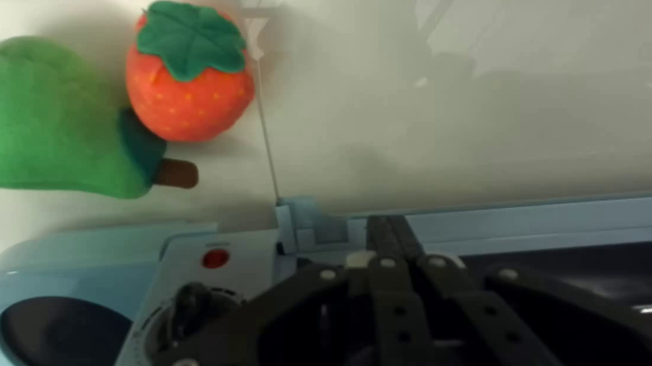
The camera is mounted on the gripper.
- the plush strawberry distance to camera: 16.0cm
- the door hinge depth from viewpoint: 20.8cm
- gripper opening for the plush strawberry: 4.6cm
